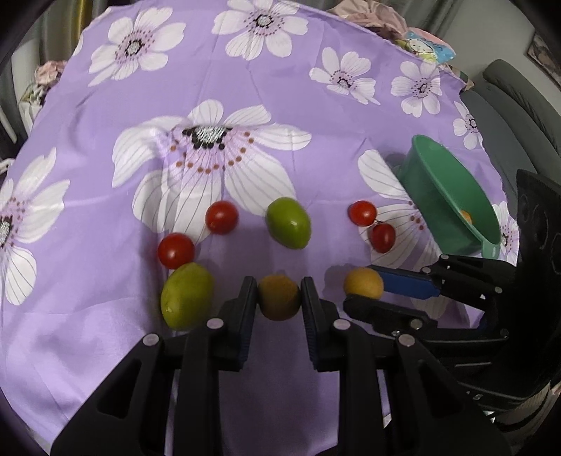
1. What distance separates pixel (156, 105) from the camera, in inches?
9.9in
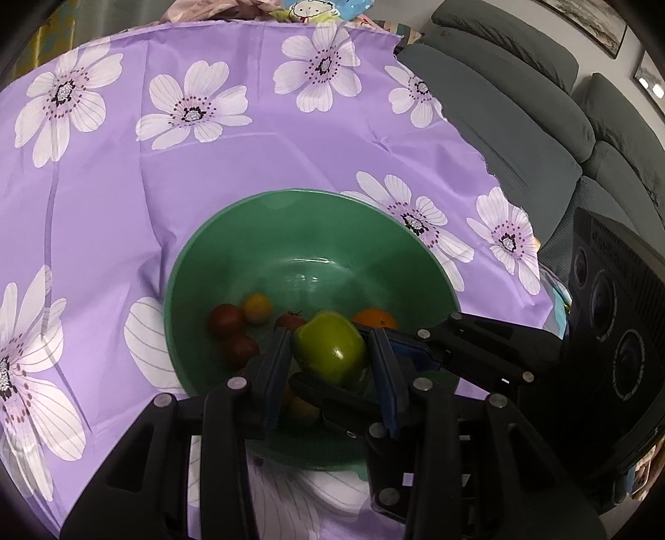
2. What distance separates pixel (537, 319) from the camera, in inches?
13.9in
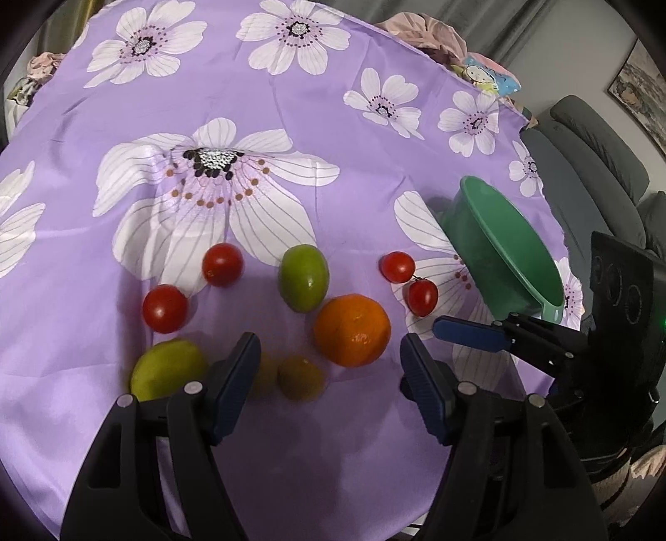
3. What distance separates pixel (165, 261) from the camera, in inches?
5.7in
